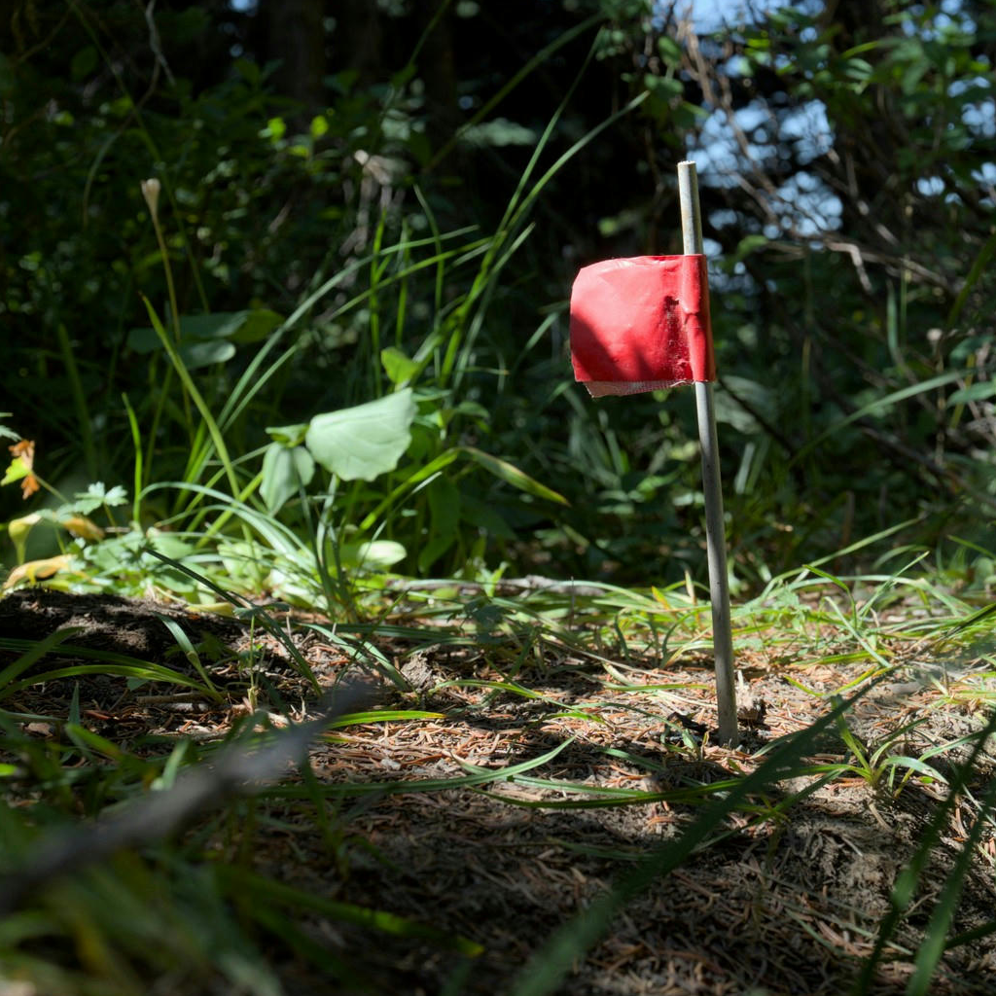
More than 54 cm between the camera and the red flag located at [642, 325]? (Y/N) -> Y
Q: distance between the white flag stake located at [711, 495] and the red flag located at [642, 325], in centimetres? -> approx. 12.0 cm
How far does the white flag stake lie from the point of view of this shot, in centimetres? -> approx. 113.2 cm
